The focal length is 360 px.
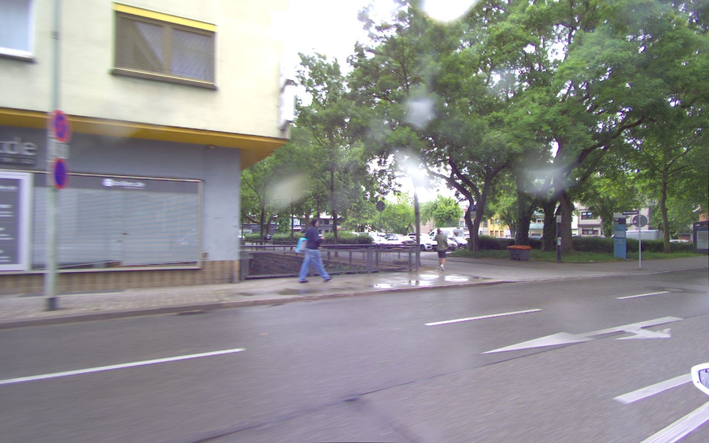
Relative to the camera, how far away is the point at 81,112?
7.97 metres

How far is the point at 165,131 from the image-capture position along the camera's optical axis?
891 centimetres

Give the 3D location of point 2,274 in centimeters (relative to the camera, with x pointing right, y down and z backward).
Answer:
(-798, 108, -818)

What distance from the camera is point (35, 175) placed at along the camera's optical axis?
8.38 meters

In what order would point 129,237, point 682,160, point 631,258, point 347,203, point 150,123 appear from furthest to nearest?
point 347,203
point 682,160
point 631,258
point 129,237
point 150,123

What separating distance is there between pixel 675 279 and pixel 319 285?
12.1 metres

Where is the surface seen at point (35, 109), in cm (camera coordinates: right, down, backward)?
(-680, -233, -767)

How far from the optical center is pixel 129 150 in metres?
9.18

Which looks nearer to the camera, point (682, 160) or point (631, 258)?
point (631, 258)

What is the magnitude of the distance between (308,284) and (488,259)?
14.3 m

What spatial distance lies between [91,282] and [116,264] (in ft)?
2.86

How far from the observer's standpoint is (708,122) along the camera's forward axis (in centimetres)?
2090

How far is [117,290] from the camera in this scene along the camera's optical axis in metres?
8.58

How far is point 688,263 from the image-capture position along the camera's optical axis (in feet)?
63.9

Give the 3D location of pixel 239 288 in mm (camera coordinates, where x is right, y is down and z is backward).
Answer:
(-2916, 1526, -9025)

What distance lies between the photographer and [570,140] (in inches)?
617

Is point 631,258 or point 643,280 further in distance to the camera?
point 631,258

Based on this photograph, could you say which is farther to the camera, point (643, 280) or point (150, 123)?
point (643, 280)

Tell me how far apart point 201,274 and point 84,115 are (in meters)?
4.43

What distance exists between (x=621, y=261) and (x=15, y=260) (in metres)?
24.7

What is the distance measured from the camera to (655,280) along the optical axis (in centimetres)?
1194

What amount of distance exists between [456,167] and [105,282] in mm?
22584

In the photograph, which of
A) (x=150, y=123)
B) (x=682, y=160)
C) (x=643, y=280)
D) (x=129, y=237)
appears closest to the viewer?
(x=150, y=123)
